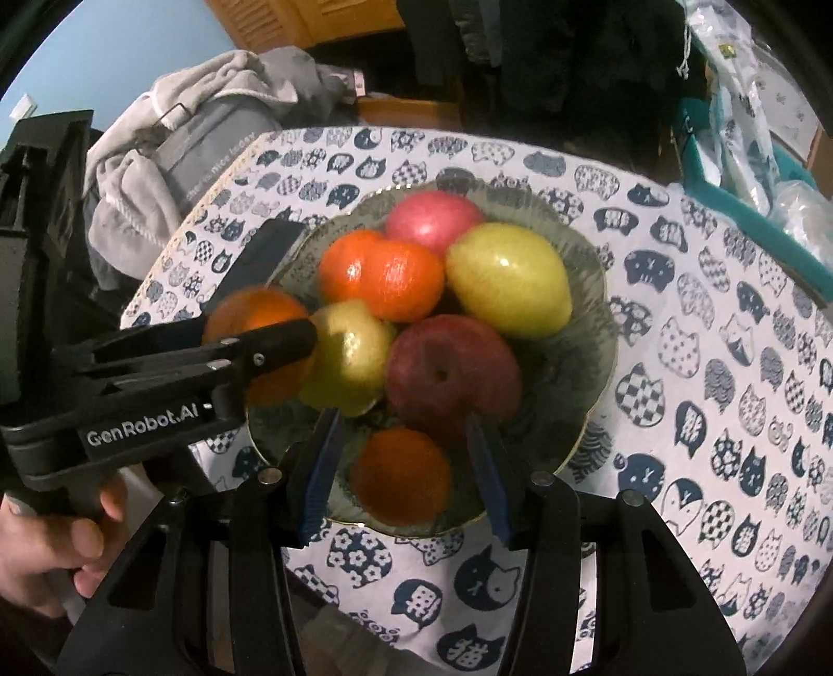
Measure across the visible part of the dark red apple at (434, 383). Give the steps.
Real size ≈ 6.8 cm
Edge pixels: (389, 405), (510, 349)
Size in the image = sqrt((510 - 389)^2 + (405 - 349)^2) = 133 px
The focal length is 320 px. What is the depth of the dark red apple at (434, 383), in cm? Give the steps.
Depth = focal length * real size / size in the image = 320 * 6.8 / 133 = 16.4 cm
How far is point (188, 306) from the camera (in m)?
0.338
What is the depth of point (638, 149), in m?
0.431
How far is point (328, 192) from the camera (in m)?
0.341
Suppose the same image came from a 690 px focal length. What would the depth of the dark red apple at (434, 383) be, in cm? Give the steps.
Depth = focal length * real size / size in the image = 690 * 6.8 / 133 = 35.3 cm
